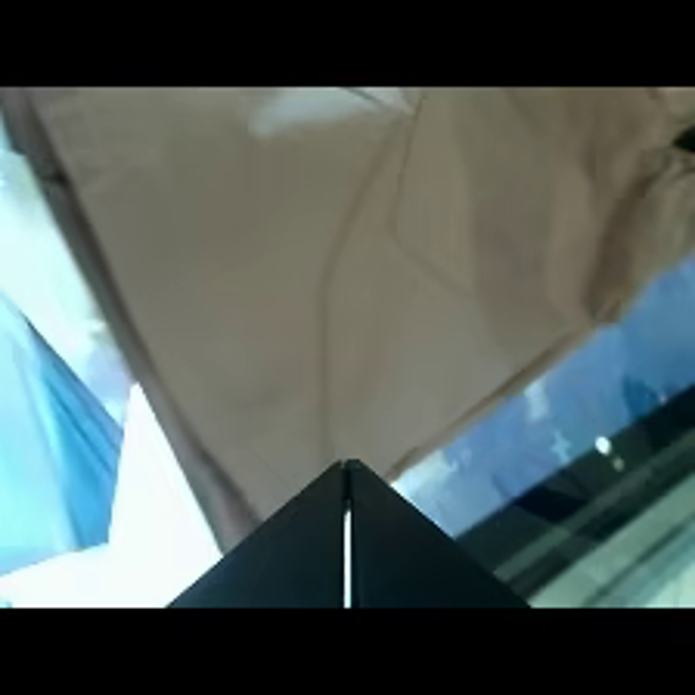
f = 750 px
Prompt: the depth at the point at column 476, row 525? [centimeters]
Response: 42.2 cm.

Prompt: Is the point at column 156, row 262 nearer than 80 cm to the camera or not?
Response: Yes.

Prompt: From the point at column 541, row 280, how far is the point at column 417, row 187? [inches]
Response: 4.0 in.

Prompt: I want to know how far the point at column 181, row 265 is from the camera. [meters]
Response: 0.342 m.

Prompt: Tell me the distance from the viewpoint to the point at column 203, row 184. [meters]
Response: 0.349 m.

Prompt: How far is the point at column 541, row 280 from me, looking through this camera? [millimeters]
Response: 452 mm.

